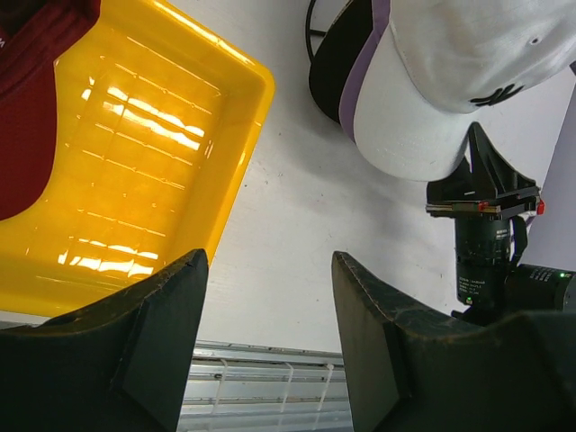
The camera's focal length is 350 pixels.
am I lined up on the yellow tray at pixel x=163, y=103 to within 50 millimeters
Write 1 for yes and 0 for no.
0
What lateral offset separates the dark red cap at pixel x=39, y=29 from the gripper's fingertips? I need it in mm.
Left 177 millimeters
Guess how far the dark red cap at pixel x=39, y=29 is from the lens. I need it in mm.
Roughly 261 millimeters
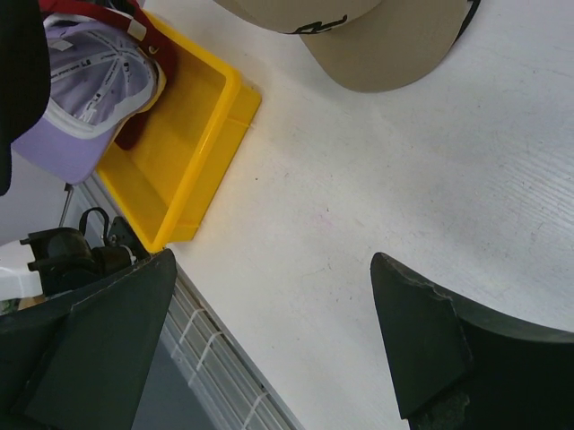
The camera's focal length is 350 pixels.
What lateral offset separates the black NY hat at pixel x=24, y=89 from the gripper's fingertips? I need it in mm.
Left 178 millimeters
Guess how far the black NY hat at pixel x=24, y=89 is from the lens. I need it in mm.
Roughly 242 millimeters
